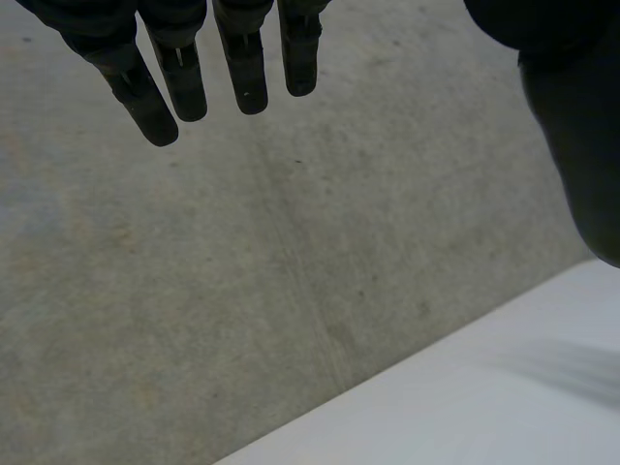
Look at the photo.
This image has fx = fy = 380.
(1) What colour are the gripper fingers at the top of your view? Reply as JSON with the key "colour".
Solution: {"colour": "black"}
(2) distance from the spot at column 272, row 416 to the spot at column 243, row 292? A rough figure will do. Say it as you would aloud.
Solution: Twenty-two centimetres.
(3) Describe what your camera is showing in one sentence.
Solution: Dark robotic fingers reach in from the top of the view over a plain, mottled grey surface, with a smooth white surface at the lower right.
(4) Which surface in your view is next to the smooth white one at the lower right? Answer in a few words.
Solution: The mottled grey surface.
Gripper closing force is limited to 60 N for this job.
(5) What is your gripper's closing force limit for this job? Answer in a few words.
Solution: 60 N
